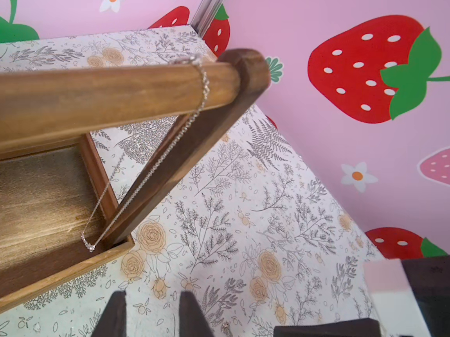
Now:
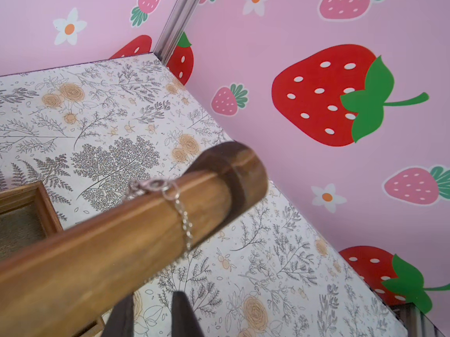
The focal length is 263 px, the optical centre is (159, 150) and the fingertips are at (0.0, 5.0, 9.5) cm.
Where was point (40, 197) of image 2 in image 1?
[85, 140]
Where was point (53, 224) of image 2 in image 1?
[95, 162]
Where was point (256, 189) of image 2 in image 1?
[259, 75]
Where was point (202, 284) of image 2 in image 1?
[221, 233]
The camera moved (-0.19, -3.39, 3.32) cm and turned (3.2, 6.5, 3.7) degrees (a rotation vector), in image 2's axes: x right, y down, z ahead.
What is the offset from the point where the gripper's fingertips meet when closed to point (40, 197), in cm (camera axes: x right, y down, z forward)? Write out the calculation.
In image 1: (85, 140)
Lens distortion: small, but non-square pixels can throw off triangulation
Depth ≈ 26.9 cm
Right of the camera ≈ -12.2 cm
Down from the camera ≈ 4.4 cm
Offset = (right, down, depth) - fingertips = (-12.2, 4.4, 26.9) - (0.0, 5.0, 9.5) = (-12.2, -0.6, 17.4) cm
Would the fingertips close on that exact spot? no
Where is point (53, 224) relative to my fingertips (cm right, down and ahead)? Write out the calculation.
In image 1: (95, 162)
Lens distortion: small, but non-square pixels can throw off triangulation
Depth ≈ 25.7 cm
Right of the camera ≈ -10.4 cm
Down from the camera ≈ 6.7 cm
Offset = (right, down, depth) - fingertips = (-10.4, 6.7, 25.7) - (0.0, 5.0, 9.5) = (-10.4, 1.7, 16.2) cm
Would the fingertips close on that exact spot? no
